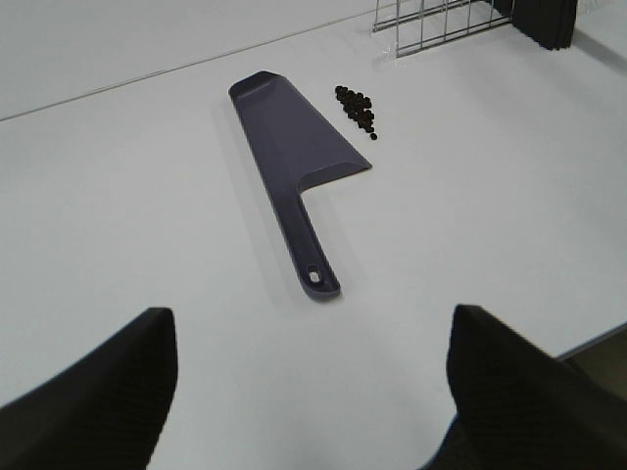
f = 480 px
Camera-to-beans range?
60.0 centimetres
